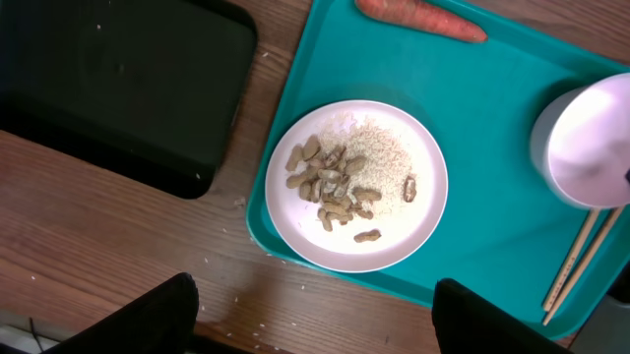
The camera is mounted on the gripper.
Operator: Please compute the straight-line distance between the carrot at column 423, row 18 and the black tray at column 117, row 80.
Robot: 30.4 centimetres
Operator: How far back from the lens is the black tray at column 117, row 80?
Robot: 32.4 centimetres
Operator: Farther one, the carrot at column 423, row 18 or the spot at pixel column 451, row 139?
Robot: the spot at pixel column 451, row 139
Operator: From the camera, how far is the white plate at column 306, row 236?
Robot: 36.0 centimetres
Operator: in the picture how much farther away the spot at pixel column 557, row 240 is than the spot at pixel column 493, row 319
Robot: 29.1 centimetres
